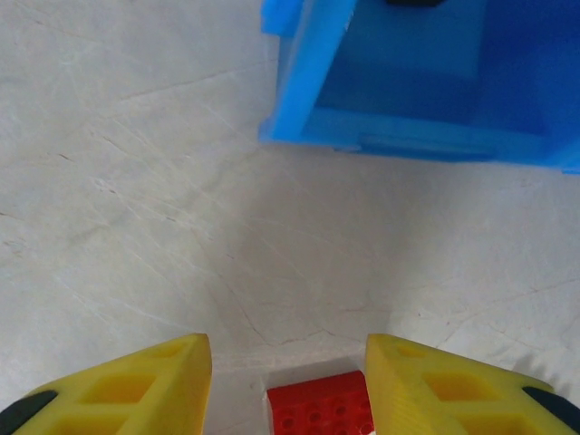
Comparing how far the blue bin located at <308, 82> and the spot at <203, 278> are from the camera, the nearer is the blue bin located at <308, 82>.
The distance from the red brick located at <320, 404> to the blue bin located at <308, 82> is 18.1 centimeters.
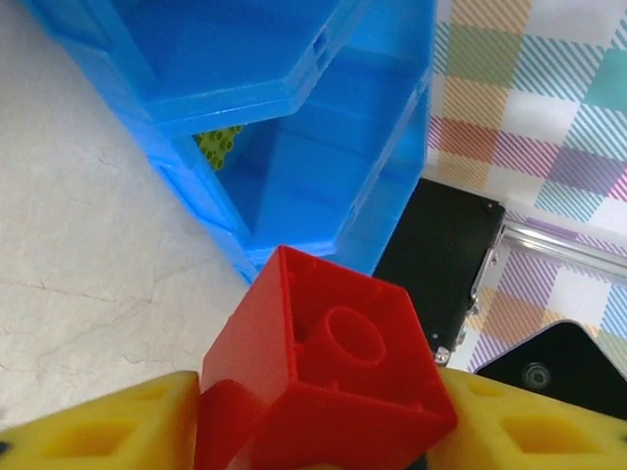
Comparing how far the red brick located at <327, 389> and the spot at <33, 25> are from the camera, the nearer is the red brick located at <327, 389>.
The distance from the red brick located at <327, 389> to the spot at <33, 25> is 21.6 centimeters.
